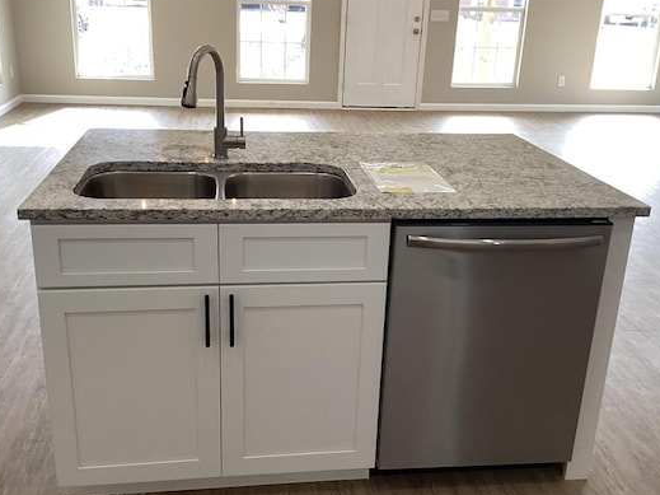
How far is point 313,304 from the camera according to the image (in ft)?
6.09

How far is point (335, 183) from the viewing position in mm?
2193

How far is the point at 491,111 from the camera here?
335 inches

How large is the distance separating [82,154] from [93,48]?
6.28 metres

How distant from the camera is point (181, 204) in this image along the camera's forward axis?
5.67ft

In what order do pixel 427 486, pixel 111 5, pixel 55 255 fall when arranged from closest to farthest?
pixel 55 255
pixel 427 486
pixel 111 5

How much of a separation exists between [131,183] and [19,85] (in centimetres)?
650

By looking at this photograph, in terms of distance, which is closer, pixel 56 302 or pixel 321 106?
pixel 56 302

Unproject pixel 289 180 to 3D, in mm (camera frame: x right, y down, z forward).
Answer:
(-126, -209, 2212)

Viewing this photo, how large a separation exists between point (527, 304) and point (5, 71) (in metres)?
6.92

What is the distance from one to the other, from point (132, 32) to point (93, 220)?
6748mm

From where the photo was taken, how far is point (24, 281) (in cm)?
340

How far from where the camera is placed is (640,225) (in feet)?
15.0

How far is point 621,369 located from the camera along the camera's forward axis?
9.29 feet

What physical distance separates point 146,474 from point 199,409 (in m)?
0.25

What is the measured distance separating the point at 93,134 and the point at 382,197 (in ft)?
3.71

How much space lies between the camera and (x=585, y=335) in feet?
6.56

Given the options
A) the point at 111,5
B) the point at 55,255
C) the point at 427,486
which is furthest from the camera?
the point at 111,5

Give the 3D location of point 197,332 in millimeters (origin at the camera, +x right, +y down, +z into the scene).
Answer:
(-338, 218, 1831)

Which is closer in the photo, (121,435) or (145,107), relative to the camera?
(121,435)

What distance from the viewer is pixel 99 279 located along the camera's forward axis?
1741 millimetres

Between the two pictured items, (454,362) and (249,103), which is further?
(249,103)

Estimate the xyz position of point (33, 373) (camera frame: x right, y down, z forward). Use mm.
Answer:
(-1087, 462, 2625)
